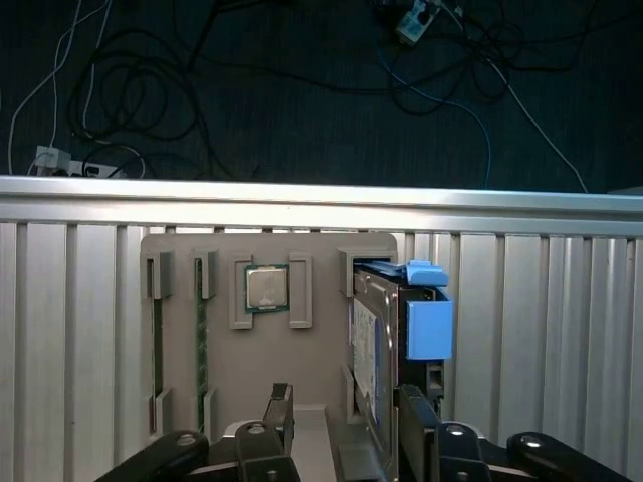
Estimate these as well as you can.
- What's the camera's distance to the surface at (282,219), in centimetres?
= 33.1
- Any idea how far the surface at (506,176) is from the surface at (282,219), in centimetres?
= 105.0
- Of the surface at (409,370) and the surface at (506,176), which has the smaller depth?
= surface at (409,370)
- The surface at (150,99) — depth, in centimetres?
= 113.1
